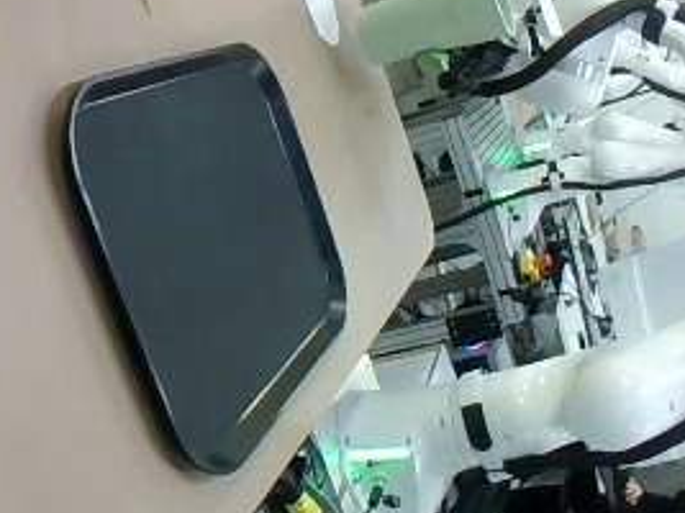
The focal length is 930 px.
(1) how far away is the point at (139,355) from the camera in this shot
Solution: 52.4 centimetres
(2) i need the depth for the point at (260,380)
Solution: 66.9 centimetres
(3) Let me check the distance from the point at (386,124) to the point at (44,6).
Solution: 65.1 centimetres
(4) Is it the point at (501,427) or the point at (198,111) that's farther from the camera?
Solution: the point at (501,427)
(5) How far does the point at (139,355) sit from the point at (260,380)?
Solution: 15.9 centimetres
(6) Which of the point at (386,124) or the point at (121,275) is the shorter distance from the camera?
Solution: the point at (121,275)
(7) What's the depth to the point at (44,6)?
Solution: 52.8 centimetres
